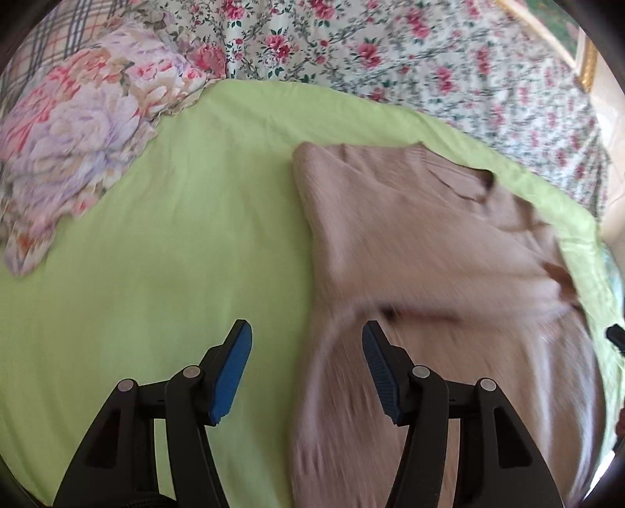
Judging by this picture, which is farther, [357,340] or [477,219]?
[477,219]

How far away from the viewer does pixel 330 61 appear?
0.283 m

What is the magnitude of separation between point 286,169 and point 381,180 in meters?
0.107

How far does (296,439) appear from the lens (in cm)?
11.2

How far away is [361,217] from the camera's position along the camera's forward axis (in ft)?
0.683

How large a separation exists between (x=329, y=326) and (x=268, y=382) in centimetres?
5.5

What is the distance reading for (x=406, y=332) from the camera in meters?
0.162

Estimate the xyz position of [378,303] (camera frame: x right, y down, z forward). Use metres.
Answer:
(0.050, 0.031, 0.166)

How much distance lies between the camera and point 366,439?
0.115 metres

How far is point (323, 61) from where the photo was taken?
0.284m

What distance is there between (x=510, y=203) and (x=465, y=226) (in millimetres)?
168

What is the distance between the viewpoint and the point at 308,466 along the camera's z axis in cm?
10.3

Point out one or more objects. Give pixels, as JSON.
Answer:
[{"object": "flowered pillow", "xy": [78, 149]}]

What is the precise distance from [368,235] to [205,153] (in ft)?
0.656

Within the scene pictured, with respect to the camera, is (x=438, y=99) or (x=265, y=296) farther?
(x=438, y=99)

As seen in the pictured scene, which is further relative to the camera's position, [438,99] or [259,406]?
[438,99]

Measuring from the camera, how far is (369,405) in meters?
0.128

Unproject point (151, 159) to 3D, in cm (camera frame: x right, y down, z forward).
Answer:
(-19.1, -12.5, 22.8)
